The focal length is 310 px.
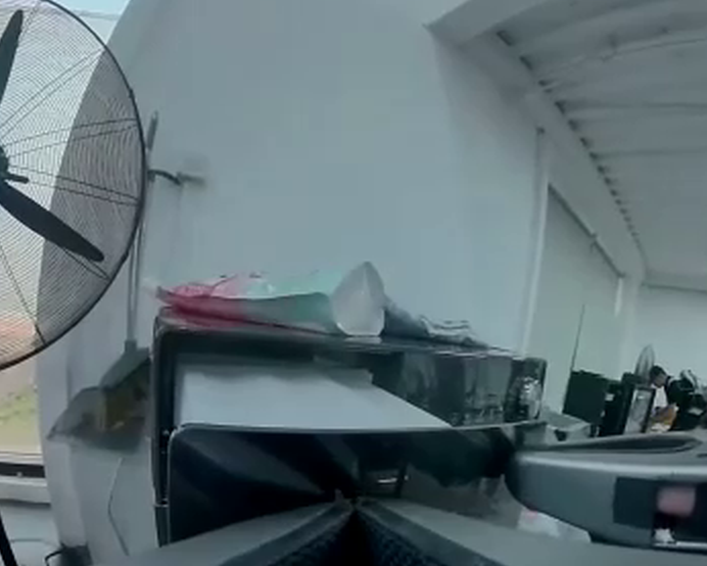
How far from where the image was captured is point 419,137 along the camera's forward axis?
4.300 ft

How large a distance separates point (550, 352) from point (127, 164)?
10.270 ft

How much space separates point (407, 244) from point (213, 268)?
29.59 inches

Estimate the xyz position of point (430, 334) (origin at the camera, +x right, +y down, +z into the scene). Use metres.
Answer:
(0.106, 0.068, 0.414)

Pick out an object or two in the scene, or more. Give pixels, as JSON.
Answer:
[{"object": "high ceiling", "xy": [650, 41]}]

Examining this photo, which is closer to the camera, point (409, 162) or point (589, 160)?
point (409, 162)

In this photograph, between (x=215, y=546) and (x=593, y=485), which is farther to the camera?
(x=593, y=485)

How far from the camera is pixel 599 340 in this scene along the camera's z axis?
141.27 inches

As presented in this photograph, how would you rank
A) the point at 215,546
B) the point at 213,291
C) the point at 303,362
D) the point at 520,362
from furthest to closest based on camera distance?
the point at 520,362 → the point at 213,291 → the point at 303,362 → the point at 215,546

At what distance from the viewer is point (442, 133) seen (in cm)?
139.3

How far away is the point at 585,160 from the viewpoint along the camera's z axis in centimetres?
235.3

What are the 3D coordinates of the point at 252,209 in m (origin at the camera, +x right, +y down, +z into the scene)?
(-0.300, -0.228, 0.920)

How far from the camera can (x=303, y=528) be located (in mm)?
71

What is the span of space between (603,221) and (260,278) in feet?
13.21

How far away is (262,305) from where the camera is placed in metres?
0.27

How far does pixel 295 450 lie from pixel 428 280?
128.7 cm

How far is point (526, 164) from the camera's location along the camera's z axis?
187.7cm

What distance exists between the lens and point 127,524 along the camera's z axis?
47.0 centimetres
